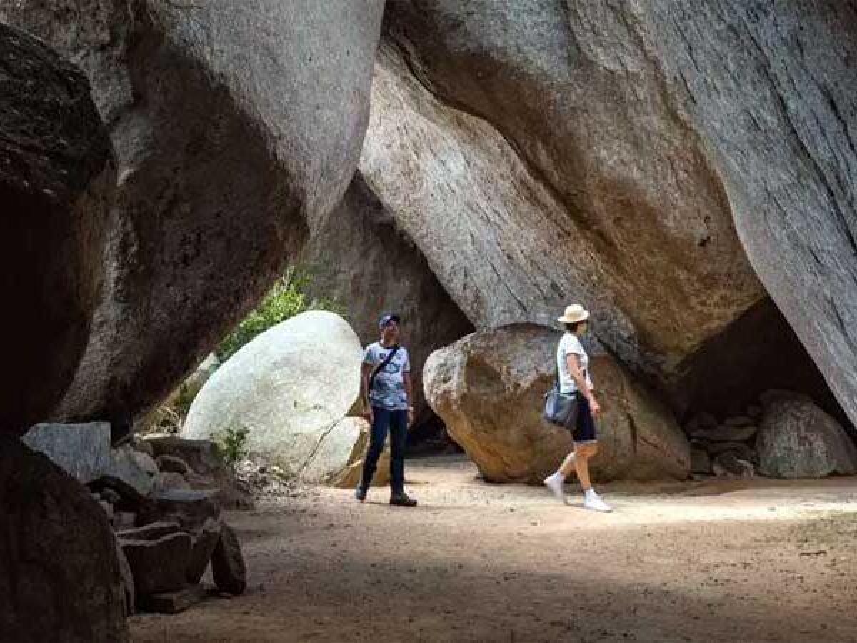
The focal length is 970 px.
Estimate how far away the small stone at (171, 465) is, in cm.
798.0
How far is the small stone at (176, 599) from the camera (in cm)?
446.5
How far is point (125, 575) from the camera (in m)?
4.379
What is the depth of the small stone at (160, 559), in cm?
452.3
